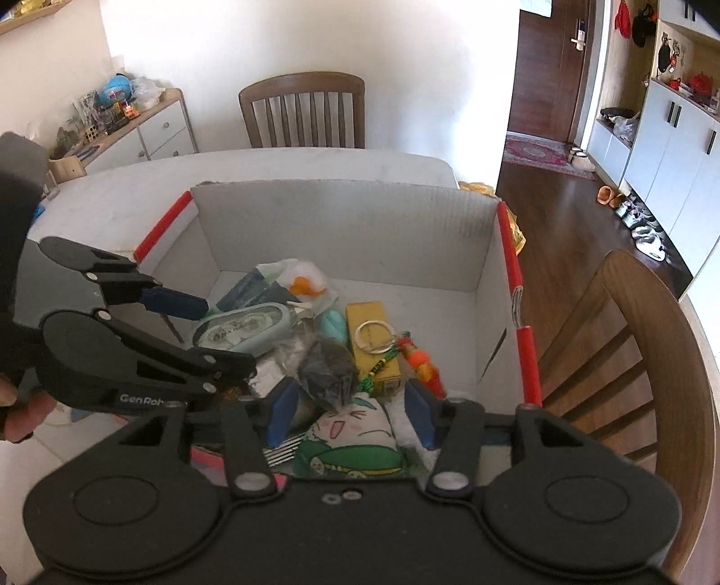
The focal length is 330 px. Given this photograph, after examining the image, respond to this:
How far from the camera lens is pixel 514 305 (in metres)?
0.175

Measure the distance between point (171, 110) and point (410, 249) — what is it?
4.201 feet

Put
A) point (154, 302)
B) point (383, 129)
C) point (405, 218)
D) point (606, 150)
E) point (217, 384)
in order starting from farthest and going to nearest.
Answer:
point (606, 150) → point (383, 129) → point (405, 218) → point (154, 302) → point (217, 384)

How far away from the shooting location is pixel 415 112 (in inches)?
41.19

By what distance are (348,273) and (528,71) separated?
9.065ft

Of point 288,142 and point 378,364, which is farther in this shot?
point 288,142

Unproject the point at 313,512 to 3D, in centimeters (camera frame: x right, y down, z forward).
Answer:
(-0.7, 3.5, 4.9)

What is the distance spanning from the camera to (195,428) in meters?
0.081

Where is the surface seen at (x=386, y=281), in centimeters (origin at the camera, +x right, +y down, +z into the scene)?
(3.2, -2.5, 31.9)

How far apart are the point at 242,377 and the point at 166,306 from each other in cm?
7.8

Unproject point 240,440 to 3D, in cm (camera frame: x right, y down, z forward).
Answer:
(-2.7, 3.1, 7.2)

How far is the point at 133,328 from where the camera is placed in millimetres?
137

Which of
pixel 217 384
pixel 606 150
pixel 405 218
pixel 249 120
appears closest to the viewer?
pixel 217 384

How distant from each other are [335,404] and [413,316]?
13.1cm

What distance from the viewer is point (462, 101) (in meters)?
0.978

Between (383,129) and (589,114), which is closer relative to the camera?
(383,129)

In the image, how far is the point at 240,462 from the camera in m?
0.063

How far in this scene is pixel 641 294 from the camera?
29.0cm

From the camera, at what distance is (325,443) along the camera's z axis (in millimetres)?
182

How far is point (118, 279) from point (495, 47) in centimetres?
122.1

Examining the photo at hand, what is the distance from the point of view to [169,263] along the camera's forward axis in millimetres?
260

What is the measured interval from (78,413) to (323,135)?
1.151m

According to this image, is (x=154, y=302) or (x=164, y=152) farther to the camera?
(x=164, y=152)
